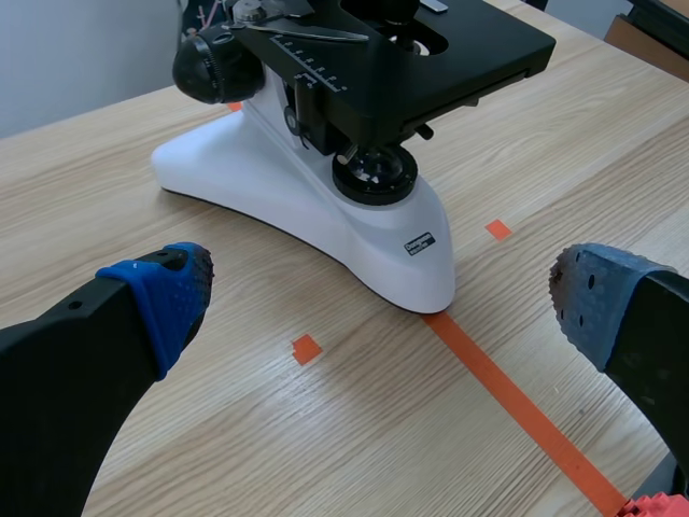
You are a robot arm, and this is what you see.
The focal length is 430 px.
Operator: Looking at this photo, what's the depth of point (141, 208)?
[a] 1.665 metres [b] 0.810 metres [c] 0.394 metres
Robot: c
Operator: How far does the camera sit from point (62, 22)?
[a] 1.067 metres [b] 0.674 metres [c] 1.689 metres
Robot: a
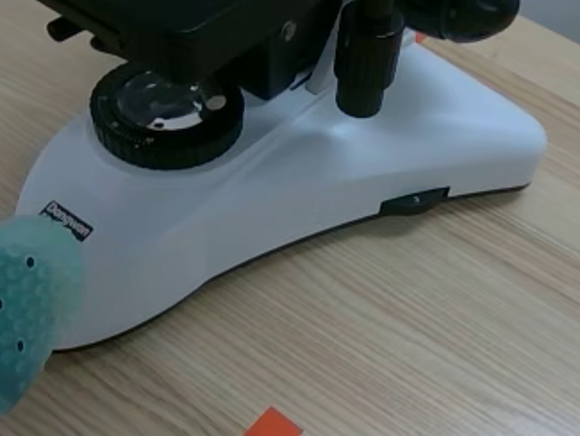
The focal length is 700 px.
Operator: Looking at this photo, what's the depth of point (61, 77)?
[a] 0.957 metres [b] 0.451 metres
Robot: b
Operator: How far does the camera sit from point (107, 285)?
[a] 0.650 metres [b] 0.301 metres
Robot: b
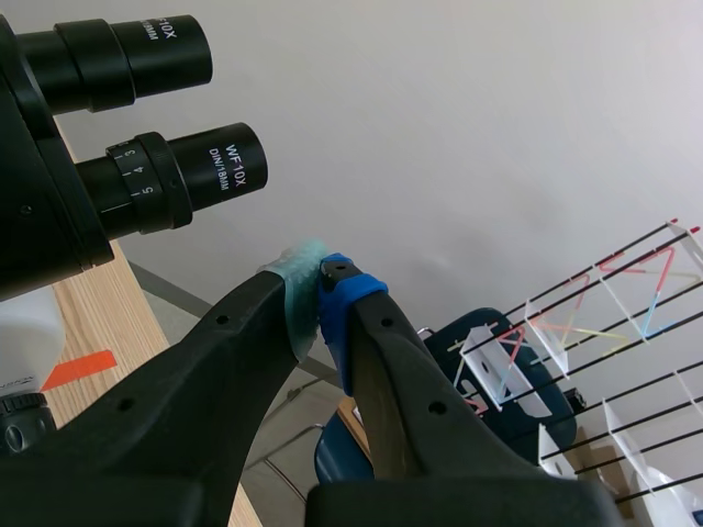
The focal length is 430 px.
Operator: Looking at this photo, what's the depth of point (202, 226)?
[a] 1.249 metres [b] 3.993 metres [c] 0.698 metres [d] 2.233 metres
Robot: a
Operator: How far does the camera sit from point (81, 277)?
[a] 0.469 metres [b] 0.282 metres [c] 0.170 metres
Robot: a
